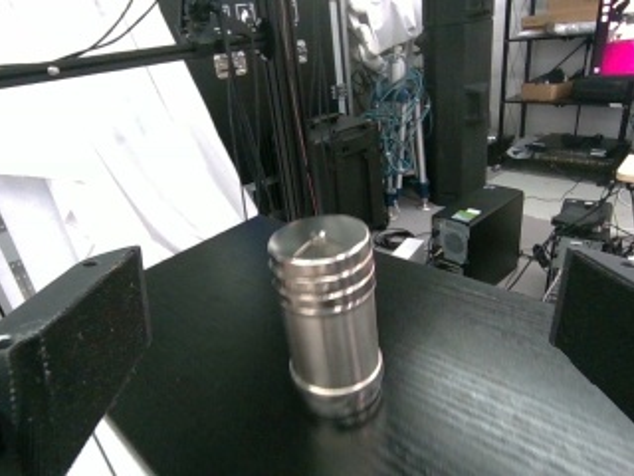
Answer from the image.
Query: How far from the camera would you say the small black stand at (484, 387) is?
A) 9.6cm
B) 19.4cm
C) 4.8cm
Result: B
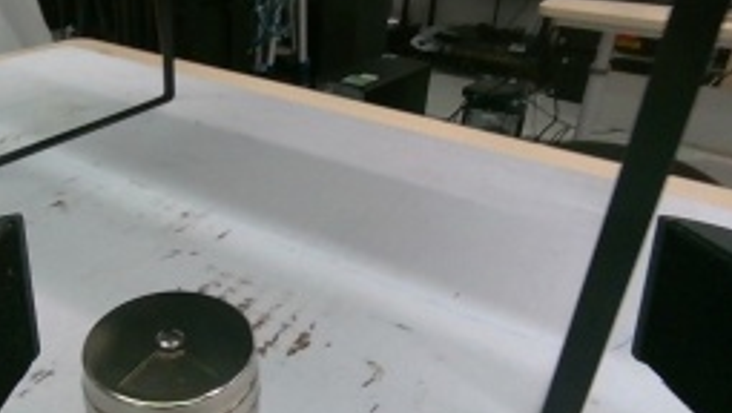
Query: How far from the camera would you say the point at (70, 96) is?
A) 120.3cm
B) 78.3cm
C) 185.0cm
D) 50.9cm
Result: D
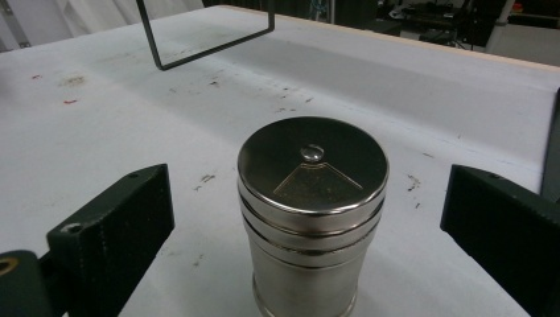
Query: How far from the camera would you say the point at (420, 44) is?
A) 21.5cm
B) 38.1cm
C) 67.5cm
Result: B
